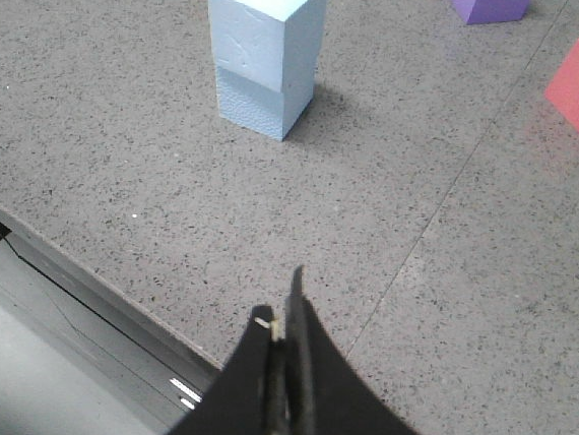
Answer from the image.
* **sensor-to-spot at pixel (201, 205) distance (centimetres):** 37.0
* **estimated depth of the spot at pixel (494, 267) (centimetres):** 35.5
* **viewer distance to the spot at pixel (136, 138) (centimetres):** 40.2
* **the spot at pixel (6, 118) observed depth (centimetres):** 40.5
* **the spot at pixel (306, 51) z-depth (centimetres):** 36.5
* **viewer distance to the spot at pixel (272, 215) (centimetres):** 36.8
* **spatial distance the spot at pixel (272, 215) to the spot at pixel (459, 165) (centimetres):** 15.9
